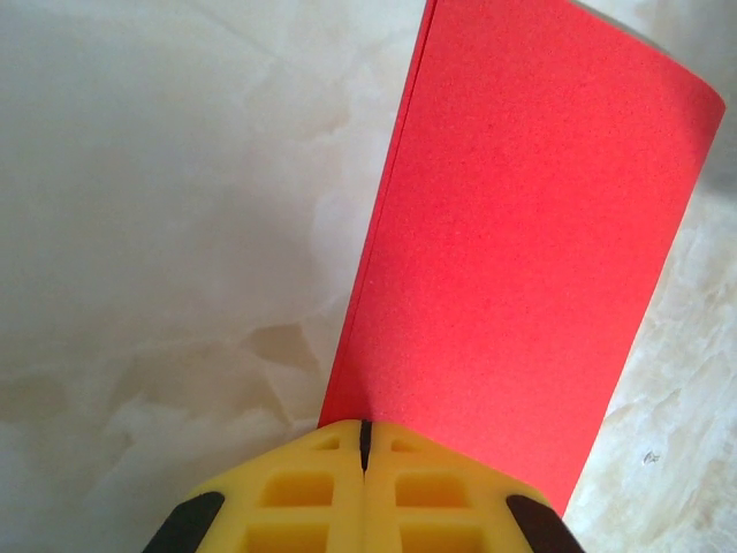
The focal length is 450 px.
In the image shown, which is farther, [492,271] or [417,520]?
[492,271]

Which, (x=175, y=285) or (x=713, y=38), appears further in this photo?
(x=713, y=38)

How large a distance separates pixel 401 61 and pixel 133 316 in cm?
5.8

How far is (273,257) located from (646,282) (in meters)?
0.121

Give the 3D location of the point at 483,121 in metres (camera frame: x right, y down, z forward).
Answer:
(0.023, -0.030, 0.087)

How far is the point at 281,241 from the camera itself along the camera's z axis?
7.3 centimetres

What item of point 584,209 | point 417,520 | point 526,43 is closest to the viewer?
point 417,520

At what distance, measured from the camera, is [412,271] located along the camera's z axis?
8.9 cm

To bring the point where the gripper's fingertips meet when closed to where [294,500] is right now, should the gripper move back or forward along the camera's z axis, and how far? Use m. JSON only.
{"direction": "back", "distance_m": 0.020}

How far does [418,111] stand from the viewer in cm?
7.9

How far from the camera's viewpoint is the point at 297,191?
0.072m

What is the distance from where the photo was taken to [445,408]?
106 mm

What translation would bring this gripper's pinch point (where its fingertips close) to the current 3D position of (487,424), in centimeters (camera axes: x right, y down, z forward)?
(3.2, 0.3, 2.2)

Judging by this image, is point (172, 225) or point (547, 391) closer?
point (172, 225)

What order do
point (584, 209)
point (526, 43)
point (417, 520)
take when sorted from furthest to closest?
point (584, 209) > point (526, 43) > point (417, 520)

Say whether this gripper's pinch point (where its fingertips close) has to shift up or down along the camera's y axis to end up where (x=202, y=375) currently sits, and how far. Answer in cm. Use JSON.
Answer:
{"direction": "up", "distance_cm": 1.9}

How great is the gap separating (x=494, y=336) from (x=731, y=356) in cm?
16.0

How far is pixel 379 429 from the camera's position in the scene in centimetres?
8.6

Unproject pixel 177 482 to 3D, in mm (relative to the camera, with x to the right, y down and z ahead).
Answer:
(-31, 34, 76)

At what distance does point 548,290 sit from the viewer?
11.3cm

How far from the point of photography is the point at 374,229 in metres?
0.081

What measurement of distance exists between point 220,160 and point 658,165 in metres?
0.117

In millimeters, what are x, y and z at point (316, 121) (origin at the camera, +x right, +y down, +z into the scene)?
(-7, -24, 70)

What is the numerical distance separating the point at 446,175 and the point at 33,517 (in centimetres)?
8.6

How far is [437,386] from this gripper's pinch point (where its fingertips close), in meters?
0.021

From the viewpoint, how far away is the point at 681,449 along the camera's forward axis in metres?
0.198
